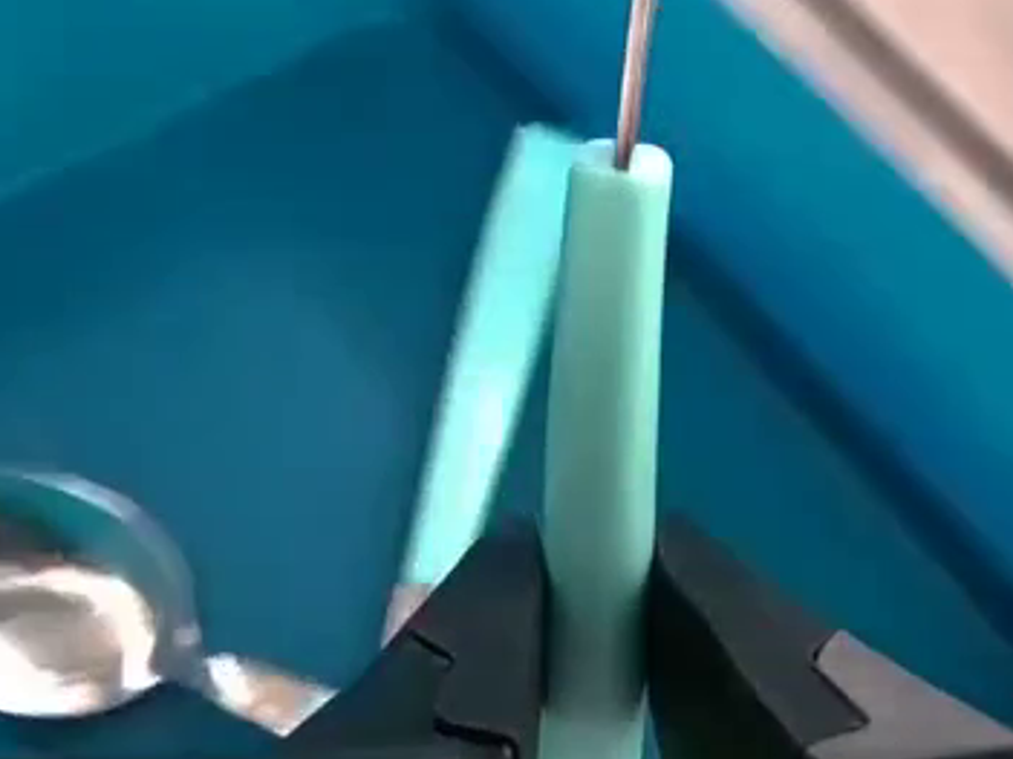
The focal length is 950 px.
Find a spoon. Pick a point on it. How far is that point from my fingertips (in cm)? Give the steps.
Where the fingertips would meet: at (611, 581), depth ≈ 10.9 cm
Spoon: at (15, 572), depth ≈ 15.8 cm
Ahead = object depth - fingertip depth = 15.8 - 10.9 = 4.9 cm
Right of the fingertips ≈ -9.5 cm
Down from the fingertips ≈ 0.7 cm
Distance = √(ahead² + right² + down²) = √(4.9² + (-9.5)² + 0.7²) = 10.7 cm
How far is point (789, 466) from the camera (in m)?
0.212
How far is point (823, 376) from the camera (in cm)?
20.8
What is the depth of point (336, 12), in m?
0.233
